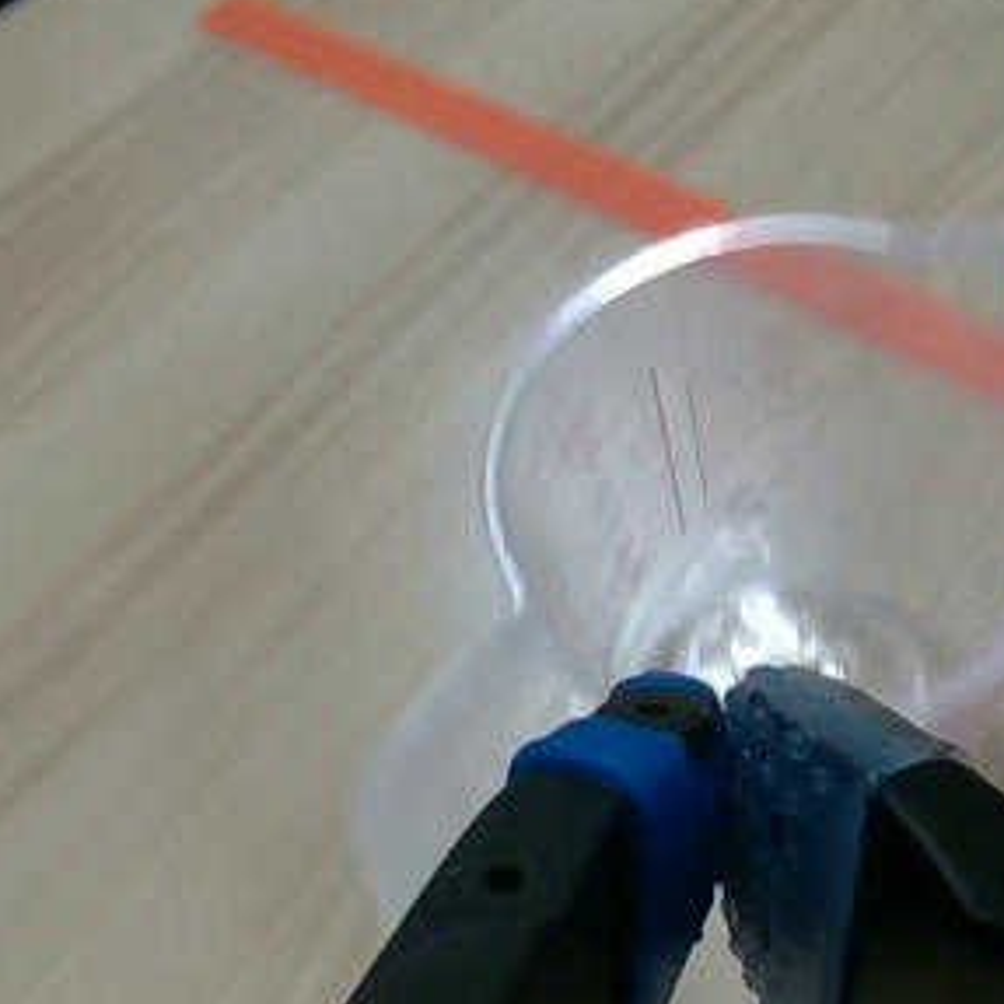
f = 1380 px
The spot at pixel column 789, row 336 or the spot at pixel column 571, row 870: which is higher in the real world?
spot at pixel column 571, row 870
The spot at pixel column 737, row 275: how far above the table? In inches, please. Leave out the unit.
3.4
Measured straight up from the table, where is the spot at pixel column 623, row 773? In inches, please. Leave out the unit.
6.3
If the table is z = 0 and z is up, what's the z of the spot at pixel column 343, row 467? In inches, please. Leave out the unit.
0.0
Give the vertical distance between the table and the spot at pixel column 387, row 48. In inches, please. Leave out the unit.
0.0
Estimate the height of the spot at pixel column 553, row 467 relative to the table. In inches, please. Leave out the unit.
2.8
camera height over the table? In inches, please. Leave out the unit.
9.9
